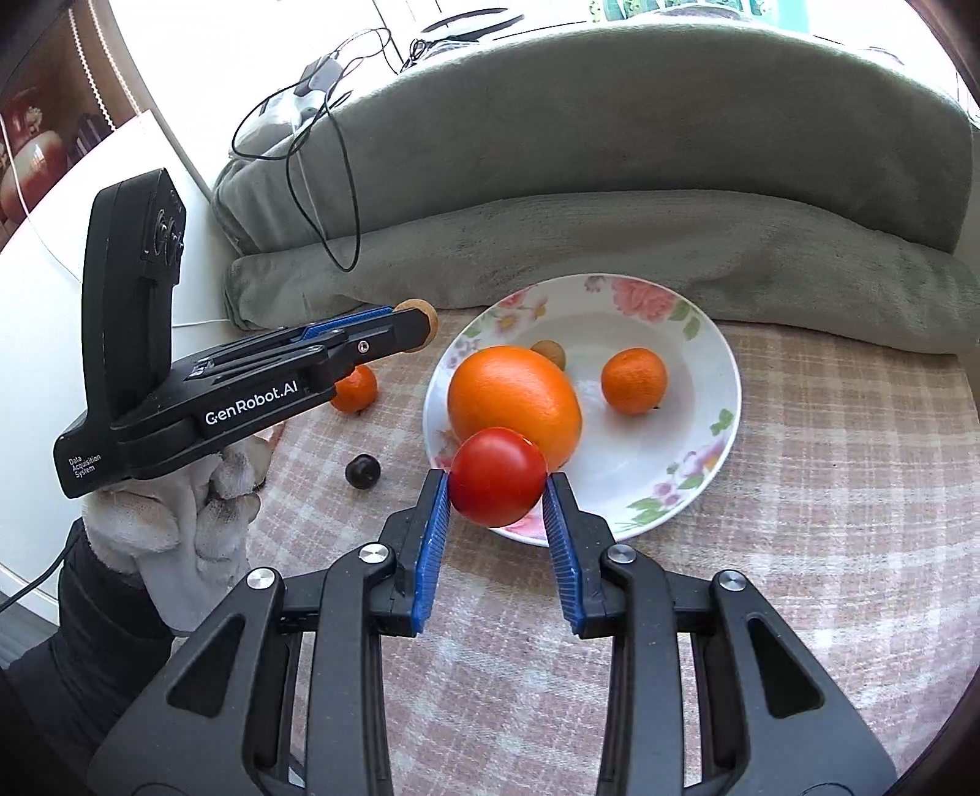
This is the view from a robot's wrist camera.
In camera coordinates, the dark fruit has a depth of 9in.
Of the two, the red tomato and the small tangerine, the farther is the small tangerine.
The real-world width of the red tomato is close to 1in.
